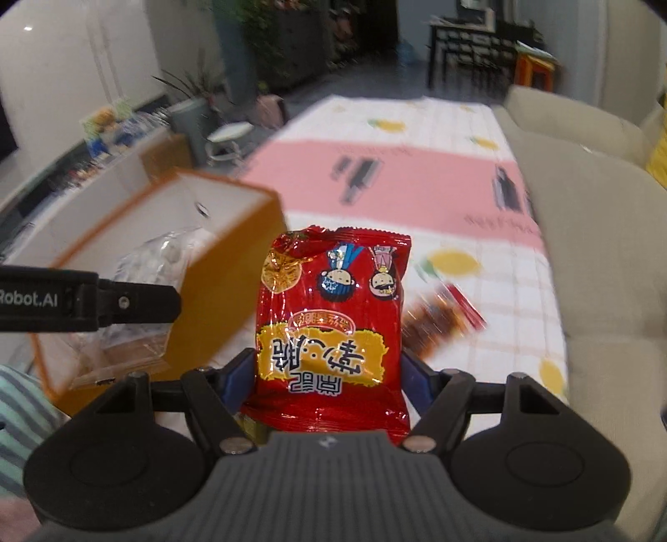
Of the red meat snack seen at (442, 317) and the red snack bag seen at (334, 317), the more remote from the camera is the red meat snack.
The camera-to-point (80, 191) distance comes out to 111.6 centimeters.
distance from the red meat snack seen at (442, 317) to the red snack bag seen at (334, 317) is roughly 20.6 centimeters
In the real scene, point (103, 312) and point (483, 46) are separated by 394.5 centimeters, point to point.
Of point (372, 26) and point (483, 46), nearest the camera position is point (483, 46).
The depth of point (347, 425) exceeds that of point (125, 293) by 2.3 centimeters.
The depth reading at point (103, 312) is 9.1 centimeters.
